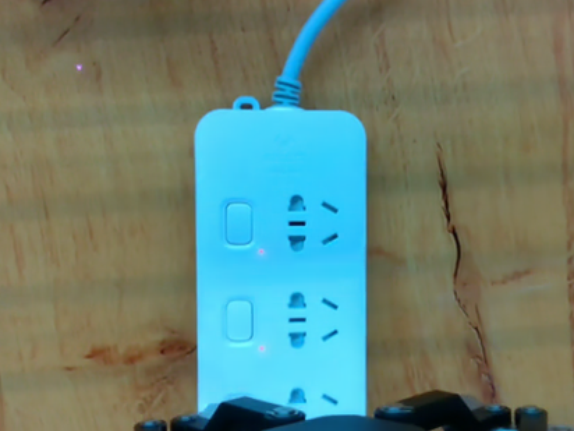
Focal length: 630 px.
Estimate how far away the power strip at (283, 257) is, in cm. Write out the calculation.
Physical size ~ 7.4 cm
Endpoints: (197, 257), (365, 257)
Size in the image = 365 - 197 = 168 px
Depth = focal length * physical size / size in the image = 630 * 7.4 / 168 = 27.8 cm
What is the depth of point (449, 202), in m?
0.305
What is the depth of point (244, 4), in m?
0.294
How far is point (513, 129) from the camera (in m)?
0.305
